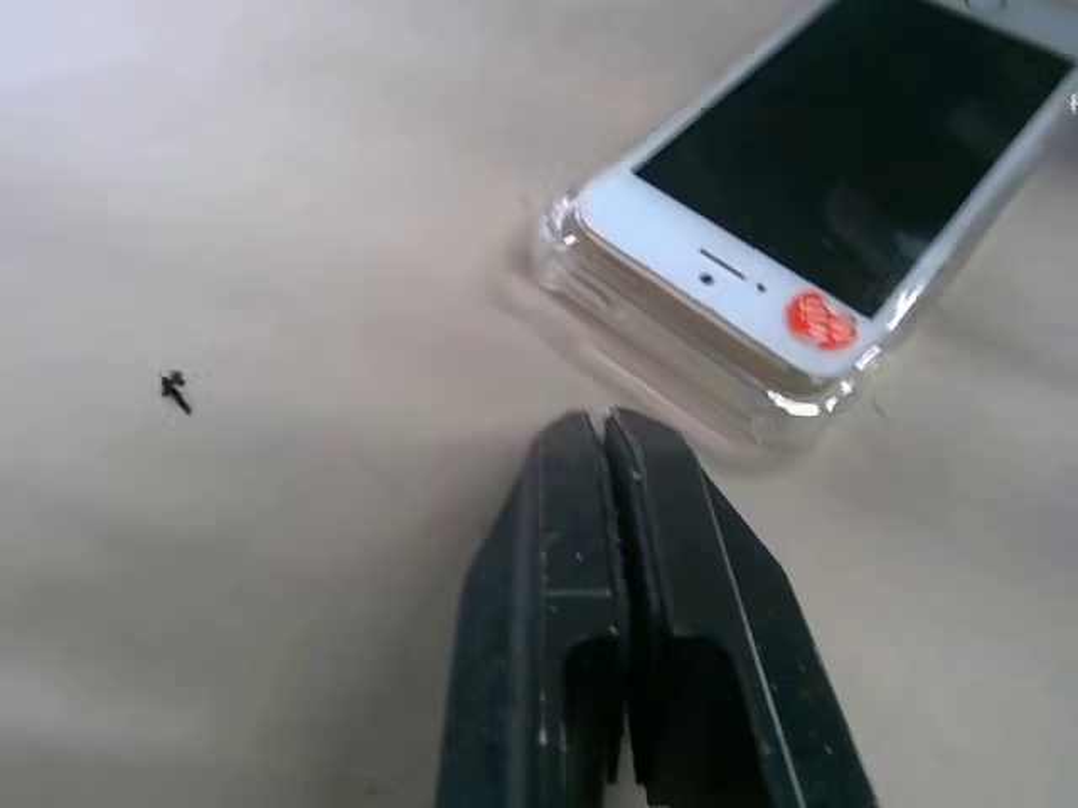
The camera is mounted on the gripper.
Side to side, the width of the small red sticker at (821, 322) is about 11 millimeters.
